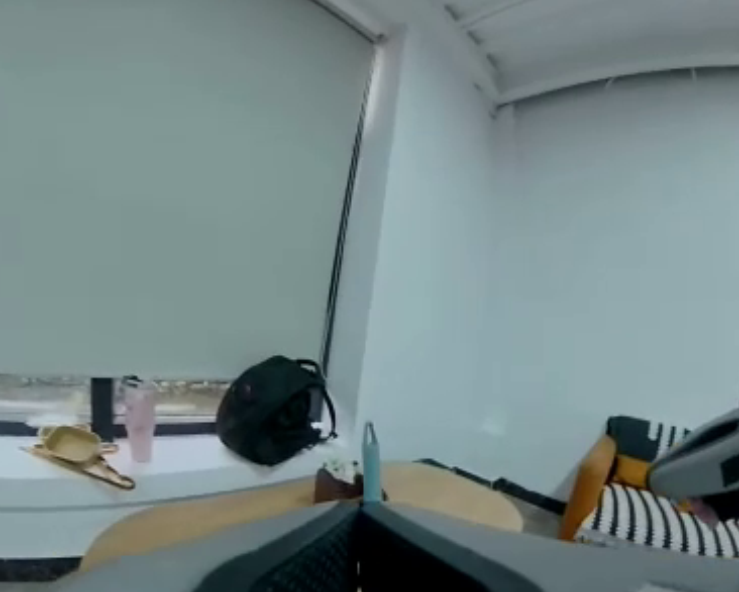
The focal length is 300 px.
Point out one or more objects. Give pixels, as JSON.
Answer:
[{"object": "broom handle", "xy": [370, 451]}]

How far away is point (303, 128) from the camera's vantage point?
4.281 ft

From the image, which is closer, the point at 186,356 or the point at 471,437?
the point at 186,356

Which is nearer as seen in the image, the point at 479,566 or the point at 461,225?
the point at 479,566

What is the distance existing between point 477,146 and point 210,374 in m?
1.990

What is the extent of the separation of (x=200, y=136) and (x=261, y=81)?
1.262ft

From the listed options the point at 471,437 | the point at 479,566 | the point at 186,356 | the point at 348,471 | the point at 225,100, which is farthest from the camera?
the point at 471,437

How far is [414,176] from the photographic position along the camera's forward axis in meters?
1.453

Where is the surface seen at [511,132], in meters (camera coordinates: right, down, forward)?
(0.997, -1.181, 2.018)

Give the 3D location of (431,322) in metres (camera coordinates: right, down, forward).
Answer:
(0.308, 0.126, 1.514)

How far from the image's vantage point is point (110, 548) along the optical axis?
0.294 metres

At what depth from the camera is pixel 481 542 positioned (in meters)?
0.062

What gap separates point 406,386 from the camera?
1.386 m

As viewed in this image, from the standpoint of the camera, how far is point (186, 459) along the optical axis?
2.612ft

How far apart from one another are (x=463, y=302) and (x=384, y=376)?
70.8cm

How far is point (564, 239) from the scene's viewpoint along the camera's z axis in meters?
1.699

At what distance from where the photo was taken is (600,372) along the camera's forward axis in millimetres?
1405

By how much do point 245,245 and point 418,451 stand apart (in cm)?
129.5
